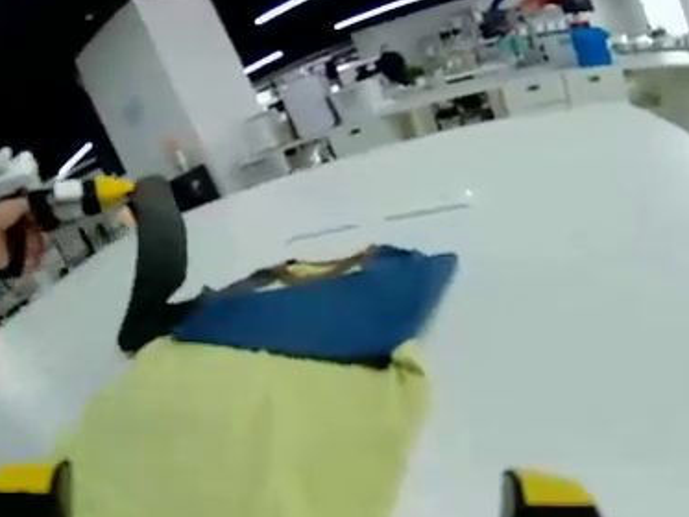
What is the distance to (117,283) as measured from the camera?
32.93 inches

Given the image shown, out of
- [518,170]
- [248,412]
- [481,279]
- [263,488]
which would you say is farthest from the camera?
[518,170]

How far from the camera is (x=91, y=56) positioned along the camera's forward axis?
257.9 cm

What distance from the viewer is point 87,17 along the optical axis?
2.332 metres

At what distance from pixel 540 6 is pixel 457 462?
666.3 centimetres

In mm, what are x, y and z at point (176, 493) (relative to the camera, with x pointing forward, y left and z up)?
(218, 114, -168)

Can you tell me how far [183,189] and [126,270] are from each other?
2.004 m

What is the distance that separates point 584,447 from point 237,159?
10.254 ft

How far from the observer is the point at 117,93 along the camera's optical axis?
2703mm

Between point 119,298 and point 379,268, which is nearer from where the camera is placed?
point 379,268

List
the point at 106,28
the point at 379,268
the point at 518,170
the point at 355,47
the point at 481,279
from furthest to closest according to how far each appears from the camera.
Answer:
the point at 355,47, the point at 106,28, the point at 518,170, the point at 379,268, the point at 481,279

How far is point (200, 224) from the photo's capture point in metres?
1.074

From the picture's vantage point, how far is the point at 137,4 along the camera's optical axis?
2263 mm

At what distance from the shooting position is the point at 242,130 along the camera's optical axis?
118.02 inches

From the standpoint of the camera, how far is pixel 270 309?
40.4 cm

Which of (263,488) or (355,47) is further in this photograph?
(355,47)

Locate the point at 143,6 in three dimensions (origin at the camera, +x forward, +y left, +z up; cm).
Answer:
(230.4, 148.5, 207.9)

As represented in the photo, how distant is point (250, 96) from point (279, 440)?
3468 millimetres

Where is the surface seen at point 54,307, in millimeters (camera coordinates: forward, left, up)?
(947, 890, -141)

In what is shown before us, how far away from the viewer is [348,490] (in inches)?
7.45

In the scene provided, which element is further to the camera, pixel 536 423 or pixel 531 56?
pixel 531 56

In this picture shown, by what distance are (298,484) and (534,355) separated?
16.8cm

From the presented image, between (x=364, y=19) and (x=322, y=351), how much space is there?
6833 mm
